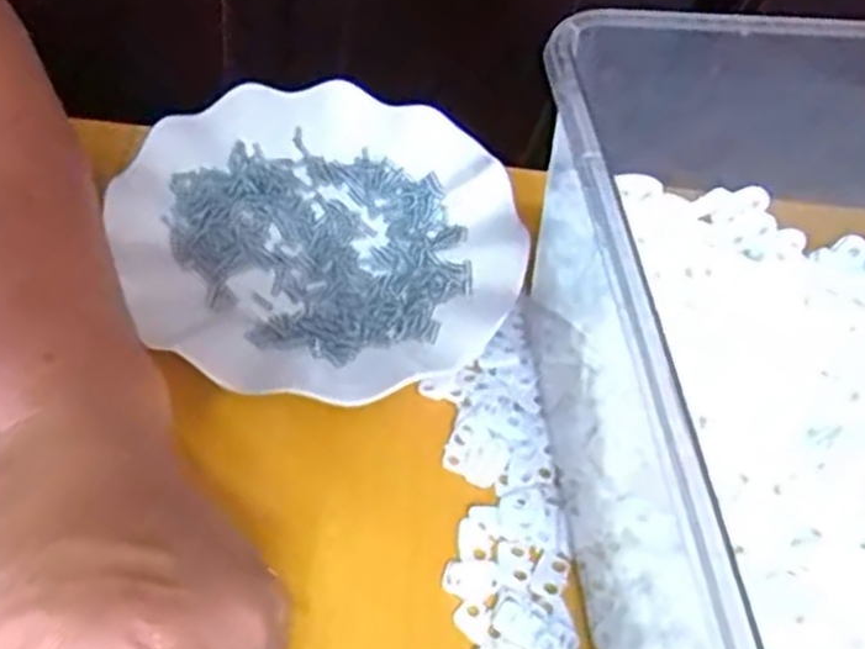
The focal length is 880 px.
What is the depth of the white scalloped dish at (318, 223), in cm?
40.5
